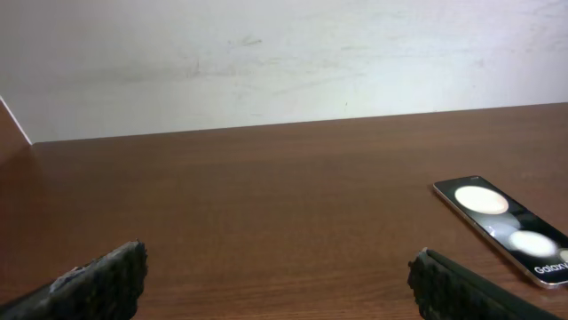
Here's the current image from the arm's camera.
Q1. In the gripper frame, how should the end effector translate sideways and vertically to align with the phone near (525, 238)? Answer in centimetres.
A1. 25.1 centimetres right and 13.1 centimetres down

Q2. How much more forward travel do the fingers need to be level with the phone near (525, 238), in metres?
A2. 0.160 metres

